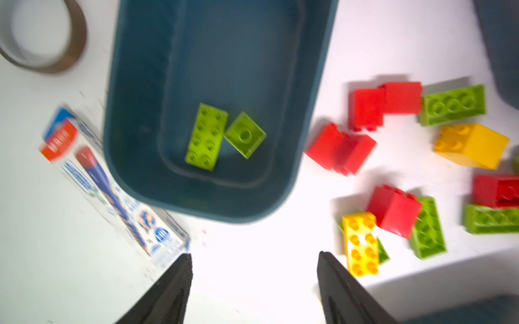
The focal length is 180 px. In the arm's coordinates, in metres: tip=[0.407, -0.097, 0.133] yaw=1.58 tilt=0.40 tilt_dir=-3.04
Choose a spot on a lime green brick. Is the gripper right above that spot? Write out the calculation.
Lime green brick: pixel (244, 135)
Spot straight below the gripper: (256, 220)
Offset right in the image ≈ -0.014 m
Offset up in the image ≈ 0.068 m
Image right, in the arm's axes = (cos(yaw), sin(yaw)) = (cos(1.58), sin(1.58)) = (-0.009, 1.000)
Image up, in the arm's axes = (-sin(yaw), cos(yaw)) = (-1.000, -0.009)
Move = offset right × image right + offset up × image up = -0.014 × (-0.009, 1.000) + 0.068 × (-1.000, -0.009) = (-0.068, -0.015) m
New position = tip + move = (0.407, -0.097) + (-0.068, -0.015) = (0.339, -0.112) m
Length of the move = √((-0.068)² + (-0.015)²) = 0.070 m
Lined up (within 0.02 m)? 0.070 ≥ 0.02, so no
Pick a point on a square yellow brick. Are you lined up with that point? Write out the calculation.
Square yellow brick: pixel (469, 144)
Spot straight below the gripper: (256, 220)
Offset right in the image ≈ 0.213 m
Offset up in the image ≈ 0.060 m
Image right, in the arm's axes = (cos(yaw), sin(yaw)) = (cos(1.58), sin(1.58)) = (-0.009, 1.000)
Image up, in the arm's axes = (-sin(yaw), cos(yaw)) = (-1.000, -0.009)
Move = offset right × image right + offset up × image up = 0.213 × (-0.009, 1.000) + 0.060 × (-1.000, -0.009) = (-0.062, 0.212) m
New position = tip + move = (0.407, -0.097) + (-0.062, 0.212) = (0.345, 0.115) m
Length of the move = √((-0.062)² + 0.212²) = 0.221 m
Lined up (within 0.02 m)? 0.221 ≥ 0.02, so no
